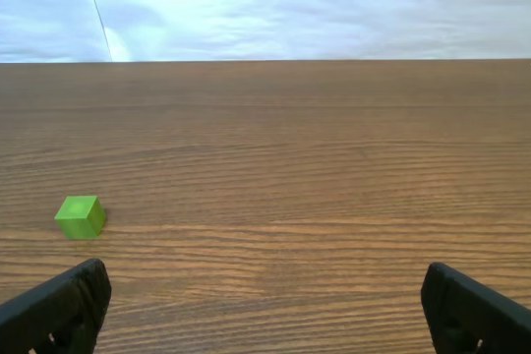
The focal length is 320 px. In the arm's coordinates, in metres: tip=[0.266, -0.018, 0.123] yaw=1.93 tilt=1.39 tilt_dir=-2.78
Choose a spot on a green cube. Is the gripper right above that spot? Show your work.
Green cube: at (80, 216)
Spot straight below the gripper: below the image
Gap right in the image: about -0.155 m
Gap up in the image: about 0.127 m
Image right, in the arm's axes = (cos(yaw), sin(yaw)) = (cos(1.93), sin(1.93)) = (-0.352, 0.936)
Image up, in the arm's axes = (-sin(yaw), cos(yaw)) = (-0.936, -0.352)
Move = gap right * image right + gap up * image up = -0.155 * (-0.352, 0.936) + 0.127 * (-0.936, -0.352) = (-0.064, -0.190) m
Goal = tip + move = (0.266, -0.018) + (-0.064, -0.190) = (0.202, -0.208) m
Distance to move = sqrt((-0.064)^2 + (-0.190)^2) = 0.200 m
Lined up (within 0.02 m)? 0.200 >= 0.02, so no
